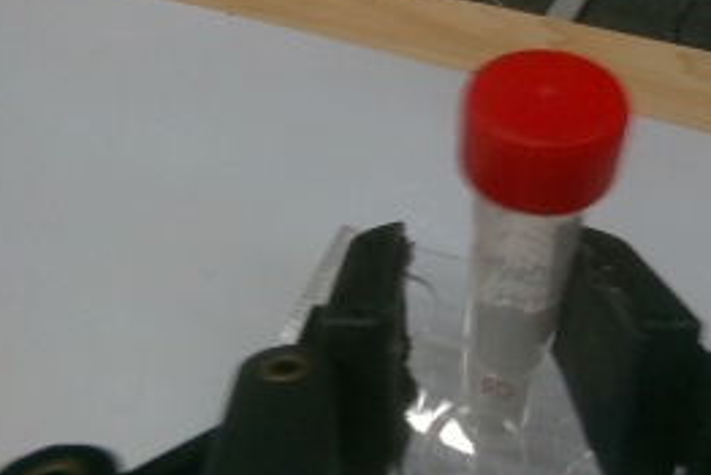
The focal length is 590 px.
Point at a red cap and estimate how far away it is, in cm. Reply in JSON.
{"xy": [544, 112], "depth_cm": 6.9}
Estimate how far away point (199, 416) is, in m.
0.179
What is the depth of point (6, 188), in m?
0.243
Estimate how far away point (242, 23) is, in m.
0.320
